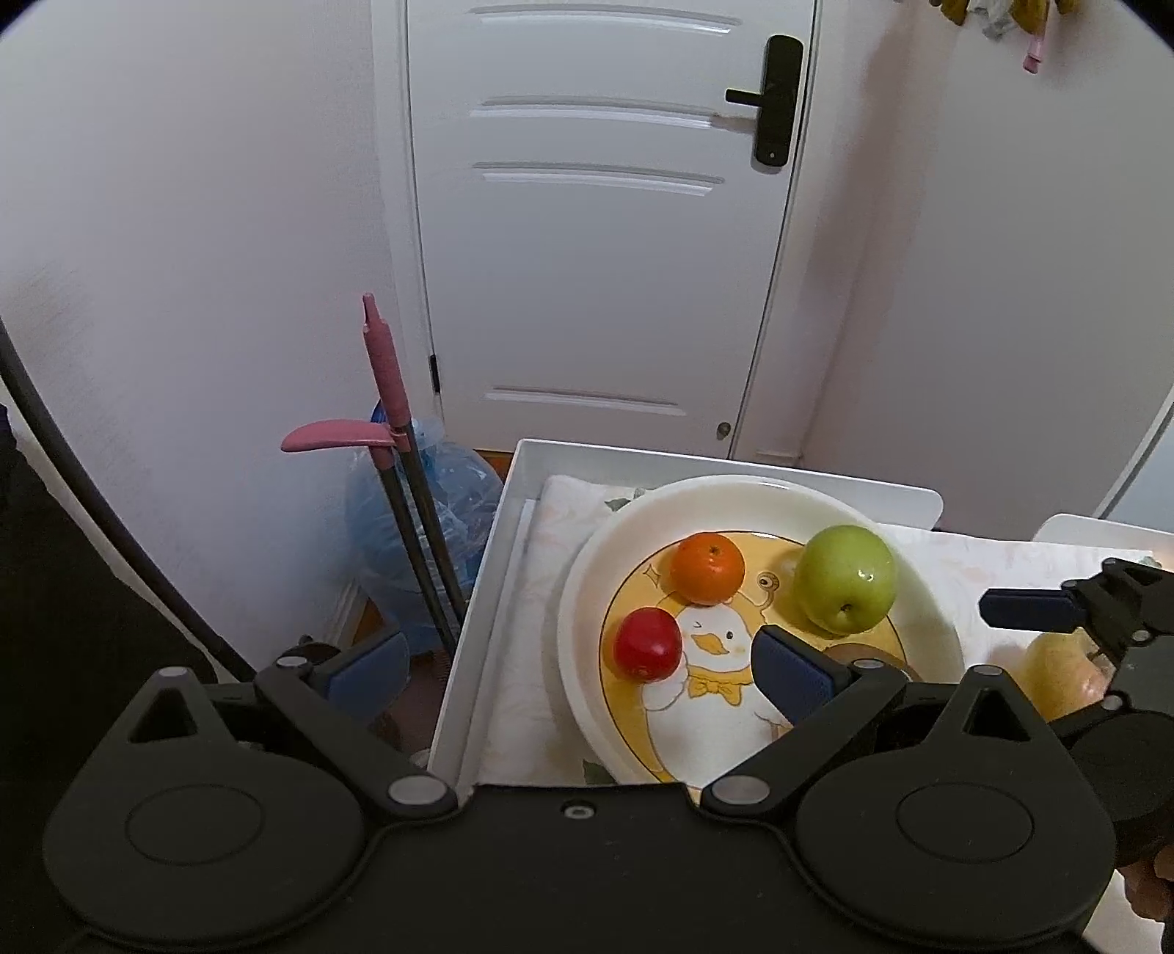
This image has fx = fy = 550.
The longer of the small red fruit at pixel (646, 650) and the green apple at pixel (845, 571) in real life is the green apple.
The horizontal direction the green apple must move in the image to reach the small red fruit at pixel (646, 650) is left.
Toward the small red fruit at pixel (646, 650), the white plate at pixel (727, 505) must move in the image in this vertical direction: down.
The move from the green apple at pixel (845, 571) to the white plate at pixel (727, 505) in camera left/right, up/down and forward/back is 0.041m left, 0.031m up and 0.062m forward.
